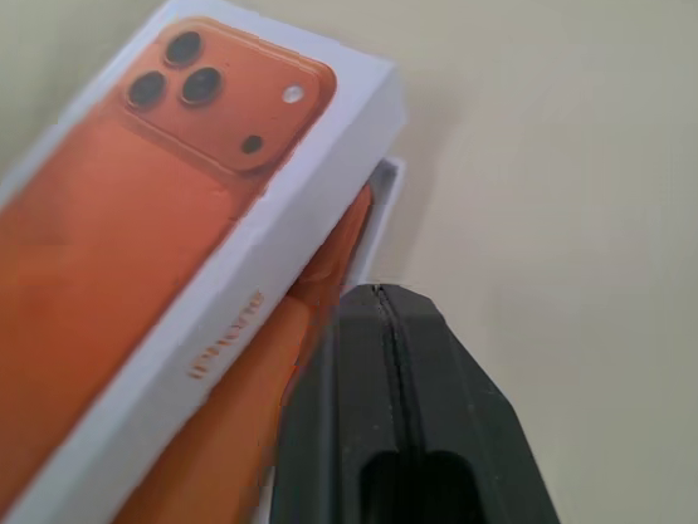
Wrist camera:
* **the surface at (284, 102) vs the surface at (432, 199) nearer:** the surface at (284, 102)
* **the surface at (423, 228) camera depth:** 17.9cm
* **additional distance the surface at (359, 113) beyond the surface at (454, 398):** 8.4cm
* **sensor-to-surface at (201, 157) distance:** 14.7cm
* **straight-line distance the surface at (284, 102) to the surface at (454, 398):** 11.4cm
